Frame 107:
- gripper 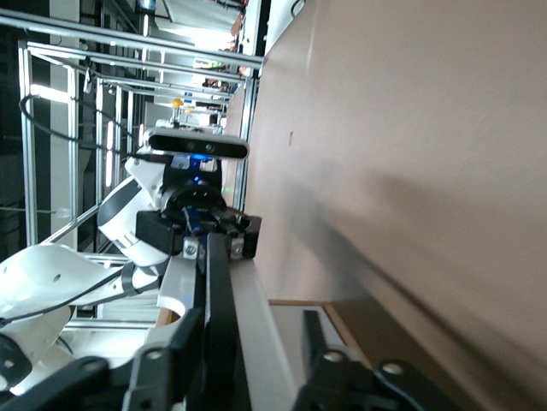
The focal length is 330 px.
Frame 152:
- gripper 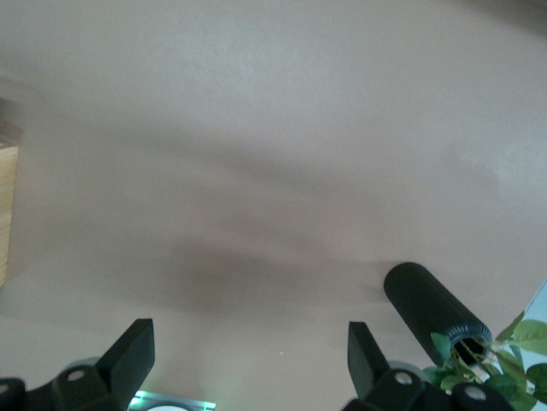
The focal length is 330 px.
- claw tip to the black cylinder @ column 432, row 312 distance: 44 centimetres
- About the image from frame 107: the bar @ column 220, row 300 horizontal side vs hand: left
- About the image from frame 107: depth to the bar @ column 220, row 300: 16 centimetres
